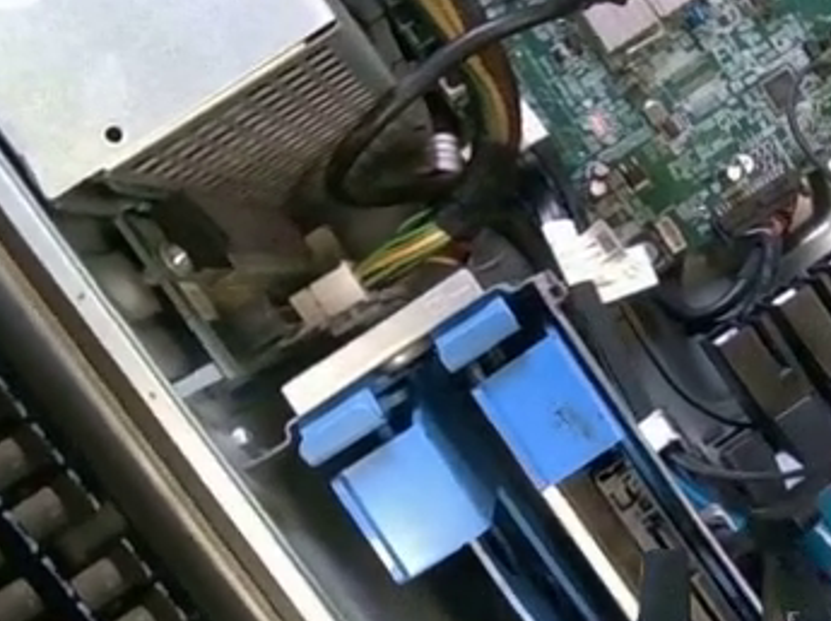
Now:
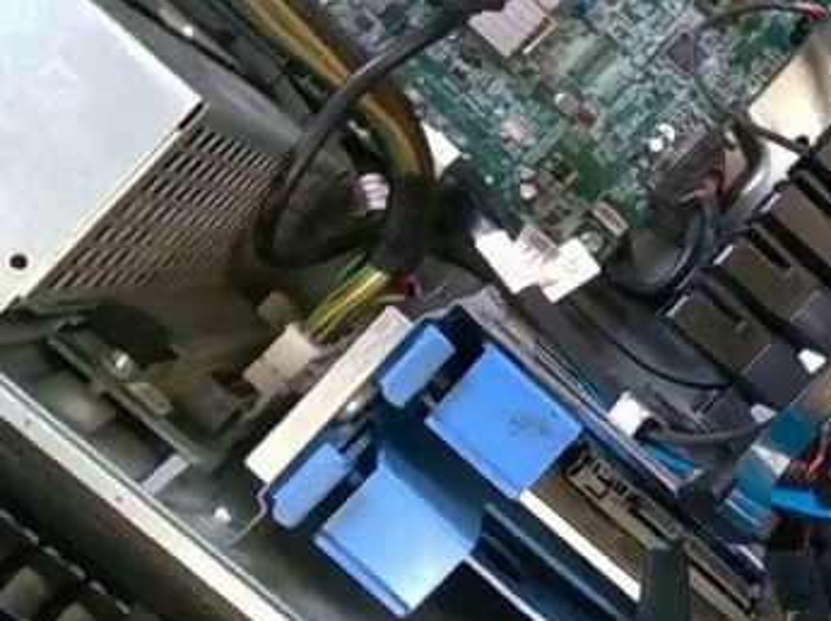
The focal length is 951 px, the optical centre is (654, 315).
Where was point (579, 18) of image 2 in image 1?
[687, 31]
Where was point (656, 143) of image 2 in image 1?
[733, 171]
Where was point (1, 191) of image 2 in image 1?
[114, 60]
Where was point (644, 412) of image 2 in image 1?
[671, 434]
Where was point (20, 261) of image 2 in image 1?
[115, 134]
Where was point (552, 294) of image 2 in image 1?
[606, 295]
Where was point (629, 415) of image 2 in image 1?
[657, 433]
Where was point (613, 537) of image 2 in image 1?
[626, 553]
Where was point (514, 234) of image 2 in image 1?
[582, 227]
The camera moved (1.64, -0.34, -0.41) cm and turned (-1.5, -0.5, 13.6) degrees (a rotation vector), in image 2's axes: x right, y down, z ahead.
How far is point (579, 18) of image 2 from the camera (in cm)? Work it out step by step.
Same point in image 1: (687, 31)
Lens distortion: small
Corrected for the turn = (687, 31) rotated by (1.5, 0.5, -13.6) degrees = (624, 3)
Shift in x = 624 - 579 = 45 px
Pixels from centre = 624 - 654 = -30 px
Depth = (focal length · move right - pixels from centre · move ahead) / shift = (951 · 1.64 - (-30) · (-0.41)) / 45 = (1559.64 - 12.3) / 45 = 1547.34 / 45 = 34.4 cm
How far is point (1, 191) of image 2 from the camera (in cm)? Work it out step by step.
Same point in image 1: (114, 60)
Lens distortion: too large to triangulate
Depth ≈ 17.6 cm
